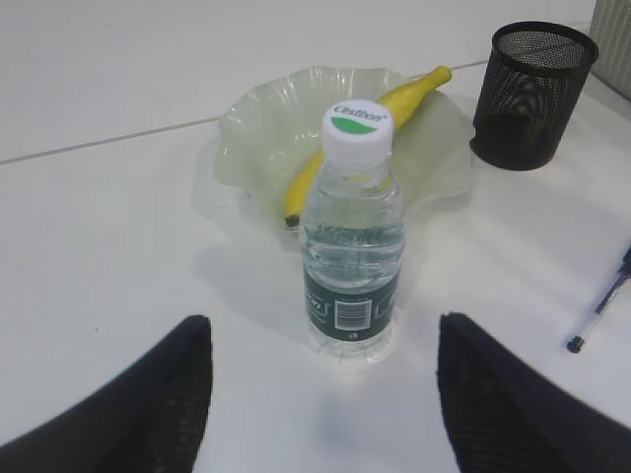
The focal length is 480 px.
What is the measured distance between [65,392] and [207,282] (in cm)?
11.6

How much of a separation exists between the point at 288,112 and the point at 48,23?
43.2cm

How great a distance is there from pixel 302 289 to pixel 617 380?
8.51 inches

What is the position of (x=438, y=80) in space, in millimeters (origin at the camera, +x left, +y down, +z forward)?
(-105, -121, 419)

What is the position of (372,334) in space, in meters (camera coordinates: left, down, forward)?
(-0.035, 0.072, 0.305)

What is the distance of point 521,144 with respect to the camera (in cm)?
43.1

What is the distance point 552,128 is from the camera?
0.420 m

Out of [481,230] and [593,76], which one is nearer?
[481,230]

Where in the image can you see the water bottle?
(352, 237)

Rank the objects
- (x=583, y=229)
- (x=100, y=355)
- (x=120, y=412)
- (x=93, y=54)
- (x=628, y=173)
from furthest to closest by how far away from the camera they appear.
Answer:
(x=93, y=54), (x=628, y=173), (x=583, y=229), (x=100, y=355), (x=120, y=412)

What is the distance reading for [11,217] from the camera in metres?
0.424

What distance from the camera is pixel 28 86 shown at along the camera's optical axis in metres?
0.565

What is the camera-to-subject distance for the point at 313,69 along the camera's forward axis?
18.43 inches

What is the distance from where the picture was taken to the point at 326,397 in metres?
0.310

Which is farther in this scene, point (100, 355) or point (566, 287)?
point (566, 287)

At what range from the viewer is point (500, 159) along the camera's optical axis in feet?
1.465

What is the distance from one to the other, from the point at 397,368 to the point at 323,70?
289mm

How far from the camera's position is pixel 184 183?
44.8 centimetres
